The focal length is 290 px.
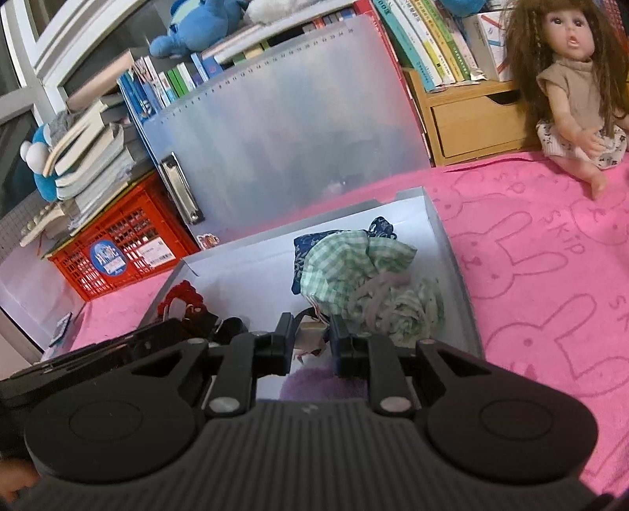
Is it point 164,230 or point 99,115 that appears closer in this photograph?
point 99,115

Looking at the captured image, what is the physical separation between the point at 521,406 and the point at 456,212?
0.801ft

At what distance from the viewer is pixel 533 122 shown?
0.27 m

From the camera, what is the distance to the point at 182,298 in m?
0.26

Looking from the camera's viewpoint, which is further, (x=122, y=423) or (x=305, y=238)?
(x=305, y=238)

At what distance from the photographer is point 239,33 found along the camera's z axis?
0.29 metres

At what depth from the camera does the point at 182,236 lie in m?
0.42

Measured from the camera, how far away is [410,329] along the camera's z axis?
6.14 inches

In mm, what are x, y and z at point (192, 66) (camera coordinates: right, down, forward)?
(-158, -246, 311)

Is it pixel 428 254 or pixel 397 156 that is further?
pixel 397 156

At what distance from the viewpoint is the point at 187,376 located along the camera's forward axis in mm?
67

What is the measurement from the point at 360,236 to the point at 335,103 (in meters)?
0.21

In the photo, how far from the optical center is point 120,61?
0.964 feet

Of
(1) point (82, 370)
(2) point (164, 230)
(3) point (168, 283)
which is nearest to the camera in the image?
(1) point (82, 370)

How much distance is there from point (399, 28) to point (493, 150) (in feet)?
0.67

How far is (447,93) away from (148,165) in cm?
42.0

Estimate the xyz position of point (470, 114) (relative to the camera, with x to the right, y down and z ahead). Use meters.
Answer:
(0.199, -0.170, 0.298)

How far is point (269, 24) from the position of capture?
11.34 inches

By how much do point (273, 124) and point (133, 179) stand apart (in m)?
0.21

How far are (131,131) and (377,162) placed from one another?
33.6 cm

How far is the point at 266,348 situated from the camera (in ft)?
0.31

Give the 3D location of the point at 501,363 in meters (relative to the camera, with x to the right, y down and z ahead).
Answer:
(0.112, 0.067, 0.137)

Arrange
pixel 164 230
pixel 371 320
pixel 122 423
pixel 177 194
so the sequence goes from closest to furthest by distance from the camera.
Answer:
pixel 122 423, pixel 371 320, pixel 177 194, pixel 164 230
